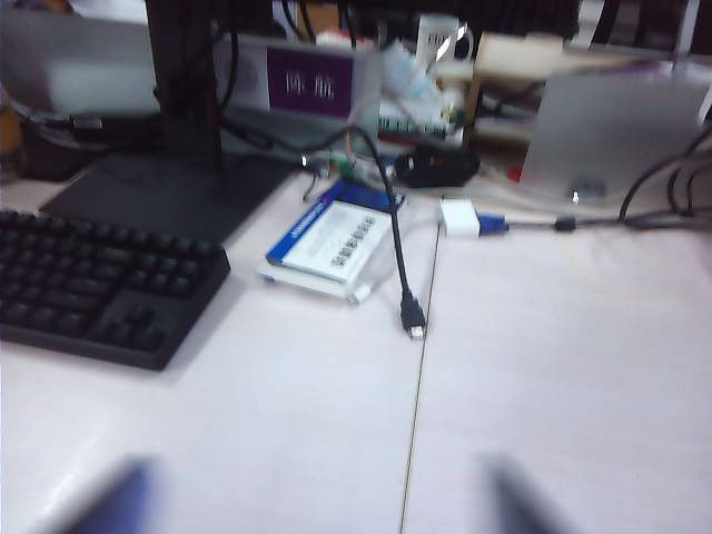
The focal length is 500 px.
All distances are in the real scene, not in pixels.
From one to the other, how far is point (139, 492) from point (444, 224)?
1.350 feet

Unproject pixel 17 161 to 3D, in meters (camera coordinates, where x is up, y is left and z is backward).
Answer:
(0.135, 0.441, -0.641)

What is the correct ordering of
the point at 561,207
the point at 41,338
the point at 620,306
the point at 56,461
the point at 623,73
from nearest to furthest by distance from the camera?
1. the point at 56,461
2. the point at 41,338
3. the point at 620,306
4. the point at 623,73
5. the point at 561,207

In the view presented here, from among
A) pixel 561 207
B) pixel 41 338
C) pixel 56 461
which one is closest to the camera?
pixel 56 461

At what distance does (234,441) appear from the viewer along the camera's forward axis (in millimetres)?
362

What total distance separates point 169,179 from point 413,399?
43.1 cm

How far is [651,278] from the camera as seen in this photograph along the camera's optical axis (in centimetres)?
54.6

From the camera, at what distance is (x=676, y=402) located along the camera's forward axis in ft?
1.351

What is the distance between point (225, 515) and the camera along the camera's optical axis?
320 mm

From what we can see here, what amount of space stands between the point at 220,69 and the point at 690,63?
63.8cm

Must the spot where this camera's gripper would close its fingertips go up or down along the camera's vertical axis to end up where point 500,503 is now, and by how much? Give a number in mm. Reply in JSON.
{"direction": "down", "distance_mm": 118}

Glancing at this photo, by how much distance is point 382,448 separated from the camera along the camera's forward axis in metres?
0.363

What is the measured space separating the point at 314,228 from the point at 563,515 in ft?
1.579

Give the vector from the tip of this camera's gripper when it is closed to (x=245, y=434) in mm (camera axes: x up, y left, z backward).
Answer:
(-82, 78, -272)

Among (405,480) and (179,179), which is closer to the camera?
(405,480)

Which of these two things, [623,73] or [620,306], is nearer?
[620,306]

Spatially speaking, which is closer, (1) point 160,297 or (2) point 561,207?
(1) point 160,297

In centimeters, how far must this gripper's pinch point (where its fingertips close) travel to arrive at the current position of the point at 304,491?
26.7

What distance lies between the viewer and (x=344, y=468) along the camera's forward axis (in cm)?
34.9

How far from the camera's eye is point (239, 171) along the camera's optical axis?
66.5 cm

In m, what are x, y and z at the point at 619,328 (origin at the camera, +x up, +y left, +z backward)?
(-0.057, -0.239, -0.478)

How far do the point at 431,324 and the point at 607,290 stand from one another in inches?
7.84

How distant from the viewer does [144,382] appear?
39.9cm

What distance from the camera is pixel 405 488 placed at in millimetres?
341

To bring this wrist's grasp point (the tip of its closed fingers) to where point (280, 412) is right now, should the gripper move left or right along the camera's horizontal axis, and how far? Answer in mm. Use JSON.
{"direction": "left", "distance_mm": 55}

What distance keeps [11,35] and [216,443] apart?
24.22 inches

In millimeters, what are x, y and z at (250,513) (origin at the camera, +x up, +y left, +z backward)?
(-156, 73, -322)
